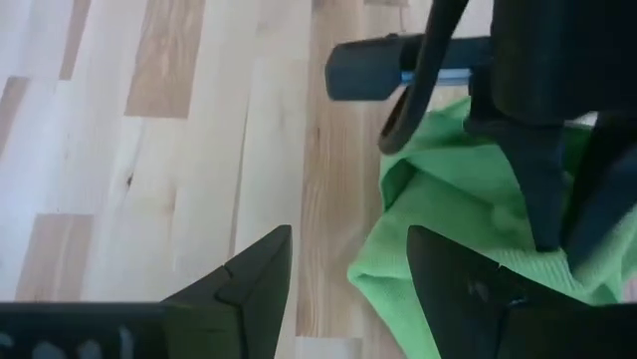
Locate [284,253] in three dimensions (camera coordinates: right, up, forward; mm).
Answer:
(-10, -20, 89)

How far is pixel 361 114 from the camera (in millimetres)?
248

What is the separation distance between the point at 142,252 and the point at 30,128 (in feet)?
0.407

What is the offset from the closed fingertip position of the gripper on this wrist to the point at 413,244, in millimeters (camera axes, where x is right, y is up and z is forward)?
(19, -1, -8)

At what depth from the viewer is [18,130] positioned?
0.227 meters

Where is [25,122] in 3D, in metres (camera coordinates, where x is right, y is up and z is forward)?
(-0.210, 0.042, 0.229)

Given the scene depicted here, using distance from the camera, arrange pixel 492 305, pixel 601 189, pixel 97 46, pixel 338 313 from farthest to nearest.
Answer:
pixel 97 46, pixel 338 313, pixel 601 189, pixel 492 305

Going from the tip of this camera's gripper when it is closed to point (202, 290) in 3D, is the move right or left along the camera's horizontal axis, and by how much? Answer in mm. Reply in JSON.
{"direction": "left", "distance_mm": 33}

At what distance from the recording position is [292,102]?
24.6cm

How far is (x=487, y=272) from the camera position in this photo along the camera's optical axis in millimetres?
71

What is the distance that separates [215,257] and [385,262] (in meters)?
0.112

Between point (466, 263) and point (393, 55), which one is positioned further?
point (393, 55)

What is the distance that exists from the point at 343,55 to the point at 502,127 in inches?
2.39

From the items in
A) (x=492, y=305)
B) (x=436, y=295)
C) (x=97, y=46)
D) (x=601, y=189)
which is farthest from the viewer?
(x=97, y=46)

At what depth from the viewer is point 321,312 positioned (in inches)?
8.30

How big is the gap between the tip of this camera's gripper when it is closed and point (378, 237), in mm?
85

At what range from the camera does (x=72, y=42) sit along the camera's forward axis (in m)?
0.247

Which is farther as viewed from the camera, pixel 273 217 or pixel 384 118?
pixel 384 118

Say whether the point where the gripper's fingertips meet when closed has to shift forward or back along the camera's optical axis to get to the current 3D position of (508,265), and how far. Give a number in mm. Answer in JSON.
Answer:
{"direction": "forward", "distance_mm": 24}

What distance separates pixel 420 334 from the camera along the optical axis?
0.195 m

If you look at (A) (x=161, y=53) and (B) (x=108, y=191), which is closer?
(B) (x=108, y=191)

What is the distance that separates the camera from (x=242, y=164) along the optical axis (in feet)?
0.760

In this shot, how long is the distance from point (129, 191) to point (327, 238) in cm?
14.0

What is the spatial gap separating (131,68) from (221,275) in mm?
239

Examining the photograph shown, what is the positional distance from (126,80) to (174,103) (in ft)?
0.137

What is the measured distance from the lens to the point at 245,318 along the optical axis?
2.36 inches

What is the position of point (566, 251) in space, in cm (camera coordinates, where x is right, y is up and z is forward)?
(9.6, -2.7, 12.5)
